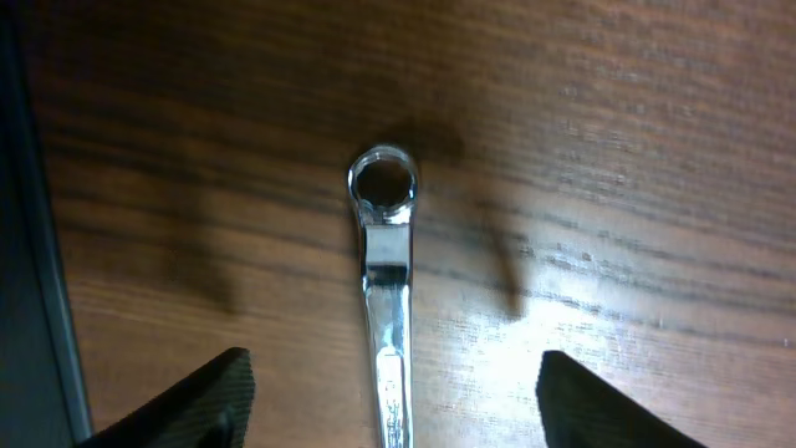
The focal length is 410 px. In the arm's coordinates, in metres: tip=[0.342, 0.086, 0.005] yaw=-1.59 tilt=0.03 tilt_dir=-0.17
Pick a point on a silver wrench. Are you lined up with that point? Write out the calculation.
Silver wrench: pixel (382, 173)
Spot straight below the gripper: (393, 338)
Gap right in the image ~ -0.003 m
Gap up in the image ~ 0.044 m
Image right, in the arm's axes = (cos(yaw), sin(yaw)) = (cos(-1.59), sin(-1.59)) = (-0.019, -1.000)
Image up, in the arm's axes = (-sin(yaw), cos(yaw)) = (1.000, -0.019)
Move = gap right * image right + gap up * image up = -0.003 * (-0.019, -1.000) + 0.044 * (1.000, -0.019) = (0.044, 0.002) m
Goal = tip + move = (0.342, 0.086) + (0.044, 0.002) = (0.386, 0.088) m
Length of the move = sqrt(0.044**2 + 0.002**2) = 0.044 m
Lined up (within 0.02 m)? 0.044 >= 0.02, so no
